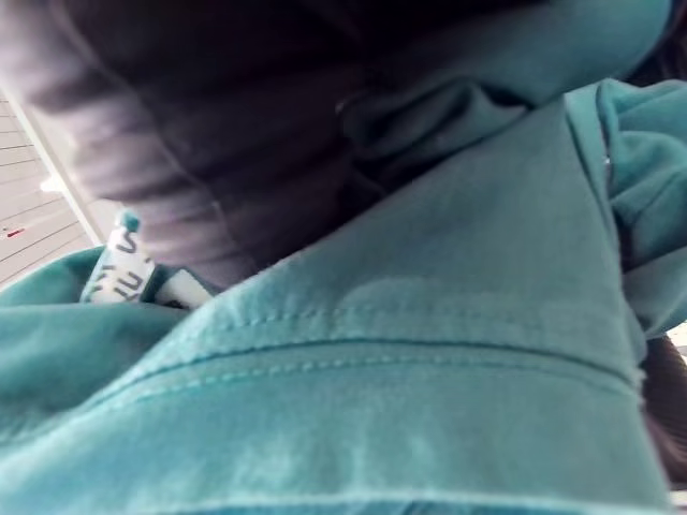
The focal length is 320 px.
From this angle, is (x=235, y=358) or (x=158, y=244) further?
(x=158, y=244)

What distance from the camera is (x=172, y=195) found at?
0.06 meters

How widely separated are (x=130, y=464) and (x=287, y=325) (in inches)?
1.24

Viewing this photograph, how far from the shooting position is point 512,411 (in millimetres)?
49

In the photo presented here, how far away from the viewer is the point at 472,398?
0.163 feet

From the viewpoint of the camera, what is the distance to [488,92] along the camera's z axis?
6.4 centimetres

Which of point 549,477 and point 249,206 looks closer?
point 549,477

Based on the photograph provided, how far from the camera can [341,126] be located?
61mm

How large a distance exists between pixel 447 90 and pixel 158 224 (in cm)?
6.6

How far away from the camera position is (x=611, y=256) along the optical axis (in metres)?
0.07

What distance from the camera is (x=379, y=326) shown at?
0.176 feet

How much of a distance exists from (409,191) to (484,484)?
51mm

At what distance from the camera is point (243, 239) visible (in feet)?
0.24

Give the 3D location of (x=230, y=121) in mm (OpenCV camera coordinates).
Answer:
(-16, -23, 50)

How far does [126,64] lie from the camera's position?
0.201ft

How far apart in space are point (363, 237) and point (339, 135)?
2.1 cm

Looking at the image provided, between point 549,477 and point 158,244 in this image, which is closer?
point 549,477

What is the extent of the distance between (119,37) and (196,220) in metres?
0.04

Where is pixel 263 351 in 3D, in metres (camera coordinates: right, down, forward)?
(-0.012, 0.014, 0.054)

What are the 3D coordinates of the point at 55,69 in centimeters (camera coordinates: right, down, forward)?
(-5.6, -4.0, 6.4)

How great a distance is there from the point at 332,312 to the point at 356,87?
42mm
